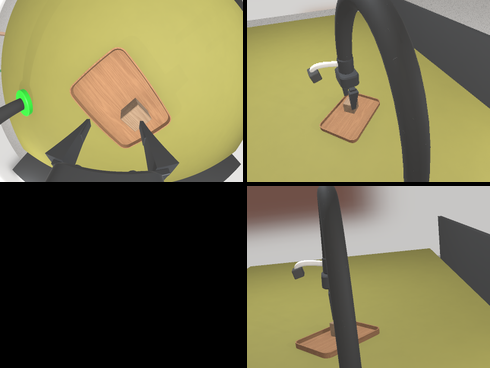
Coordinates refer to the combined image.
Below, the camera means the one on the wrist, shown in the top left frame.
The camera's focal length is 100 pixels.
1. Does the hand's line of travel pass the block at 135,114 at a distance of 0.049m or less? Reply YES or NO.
YES
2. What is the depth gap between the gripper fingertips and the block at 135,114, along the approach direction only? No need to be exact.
0.03m
